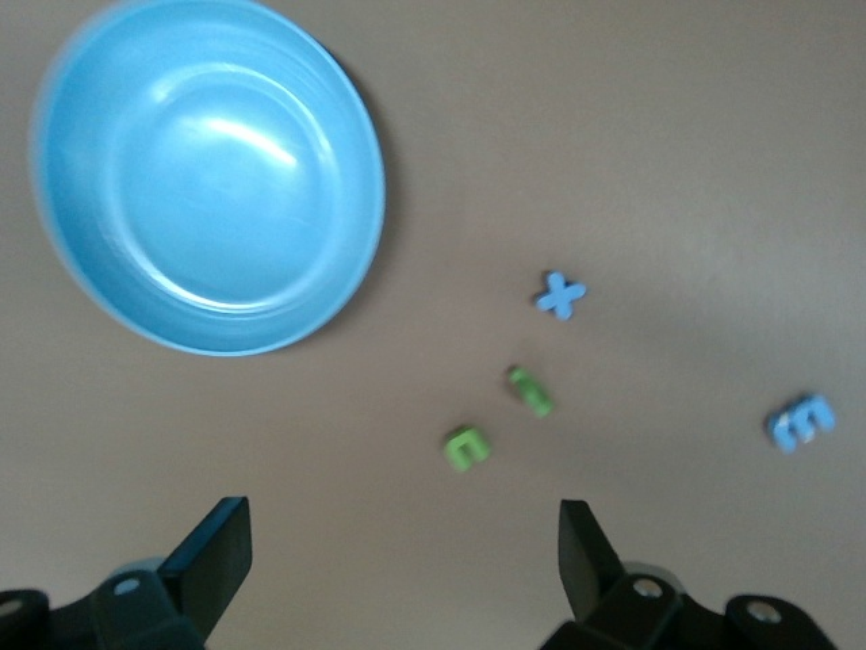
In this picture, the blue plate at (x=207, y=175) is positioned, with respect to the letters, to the left.
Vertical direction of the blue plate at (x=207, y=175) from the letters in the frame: up
